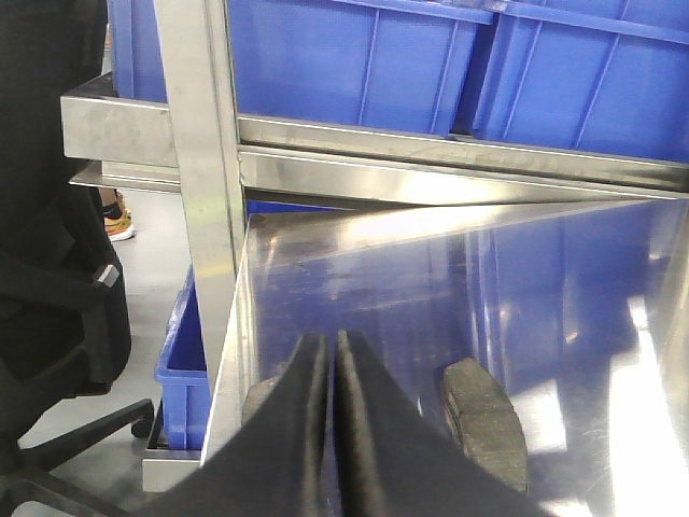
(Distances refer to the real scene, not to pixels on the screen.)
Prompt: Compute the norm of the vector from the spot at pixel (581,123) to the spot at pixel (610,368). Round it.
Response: About 43 cm

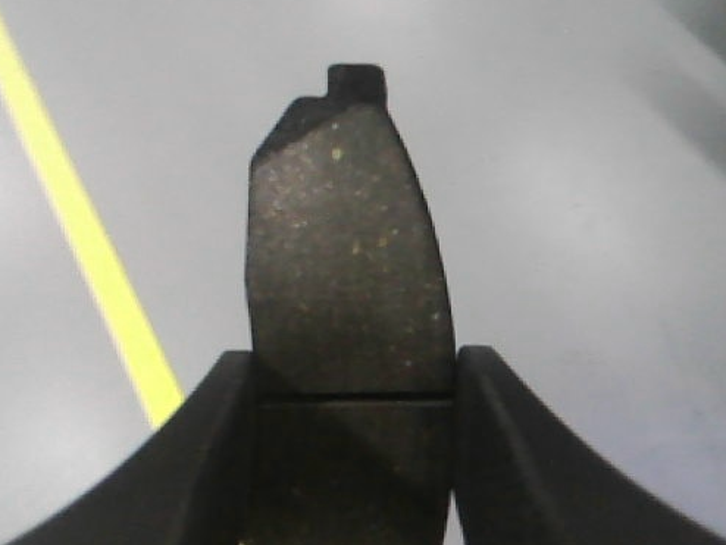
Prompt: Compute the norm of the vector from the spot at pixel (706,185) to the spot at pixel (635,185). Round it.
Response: About 12 cm

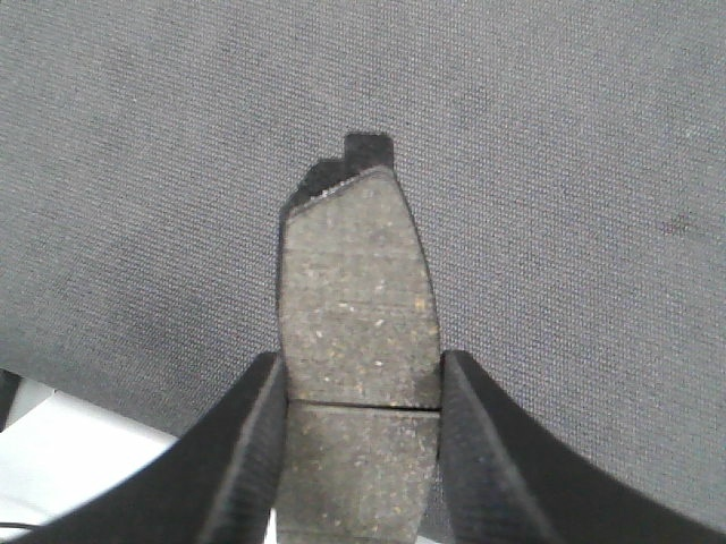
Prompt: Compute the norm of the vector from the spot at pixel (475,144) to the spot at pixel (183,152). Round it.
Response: About 13 cm

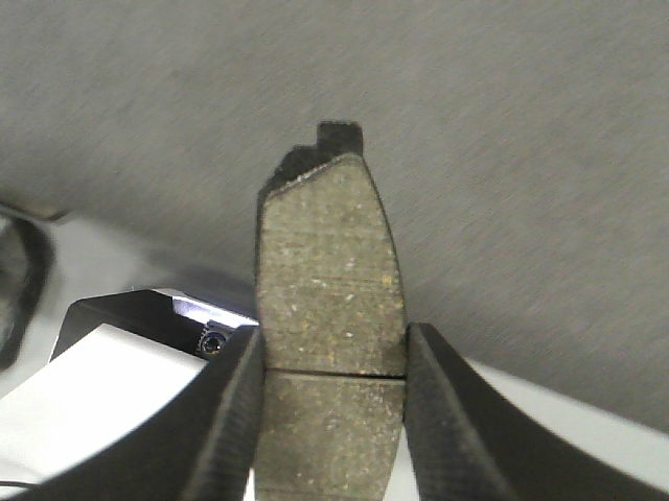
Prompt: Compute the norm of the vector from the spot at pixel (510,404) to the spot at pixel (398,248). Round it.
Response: About 19 cm

